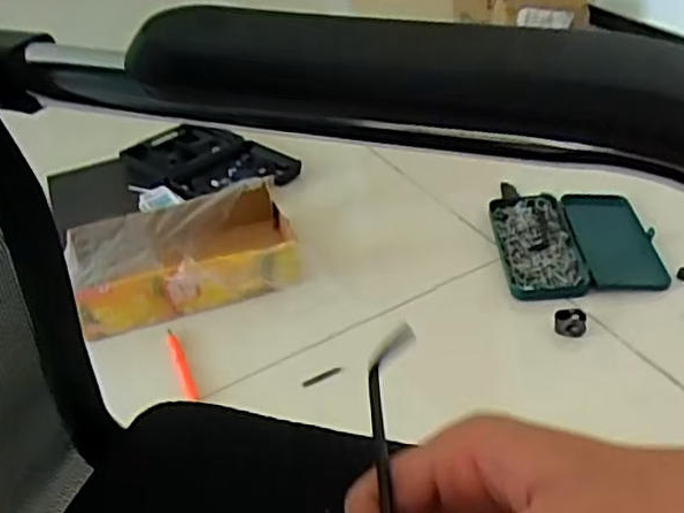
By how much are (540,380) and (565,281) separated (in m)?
0.190

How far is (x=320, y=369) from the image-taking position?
103.0cm

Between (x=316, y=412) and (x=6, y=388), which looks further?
(x=316, y=412)

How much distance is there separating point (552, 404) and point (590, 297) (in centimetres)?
19.9

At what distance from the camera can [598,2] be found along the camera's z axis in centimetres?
182.1

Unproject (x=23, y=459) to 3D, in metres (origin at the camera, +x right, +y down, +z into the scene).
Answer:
(-0.168, 0.107, 0.394)

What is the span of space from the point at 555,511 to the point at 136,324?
98.7cm

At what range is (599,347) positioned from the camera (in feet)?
3.388

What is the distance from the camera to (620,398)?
3.203 ft

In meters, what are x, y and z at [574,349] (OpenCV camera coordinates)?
(0.327, 0.130, 1.036)

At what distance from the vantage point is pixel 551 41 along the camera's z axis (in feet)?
0.859

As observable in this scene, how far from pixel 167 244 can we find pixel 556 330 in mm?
633

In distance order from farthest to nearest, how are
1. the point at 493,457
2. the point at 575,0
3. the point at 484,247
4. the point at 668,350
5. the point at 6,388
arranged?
the point at 575,0
the point at 484,247
the point at 668,350
the point at 6,388
the point at 493,457

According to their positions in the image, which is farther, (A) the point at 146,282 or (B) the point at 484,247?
(B) the point at 484,247

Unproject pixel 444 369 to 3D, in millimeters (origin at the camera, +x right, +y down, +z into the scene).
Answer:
(140, 155, 1012)

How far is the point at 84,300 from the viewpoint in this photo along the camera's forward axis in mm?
1084

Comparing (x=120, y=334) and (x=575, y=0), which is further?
(x=575, y=0)

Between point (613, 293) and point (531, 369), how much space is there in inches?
7.61

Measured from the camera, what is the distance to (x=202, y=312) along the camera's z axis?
1129mm

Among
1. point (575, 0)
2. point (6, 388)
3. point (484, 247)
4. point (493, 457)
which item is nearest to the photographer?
point (493, 457)

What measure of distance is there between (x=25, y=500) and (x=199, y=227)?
2.778ft

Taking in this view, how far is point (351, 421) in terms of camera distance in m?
1.032

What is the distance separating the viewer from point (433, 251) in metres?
1.223
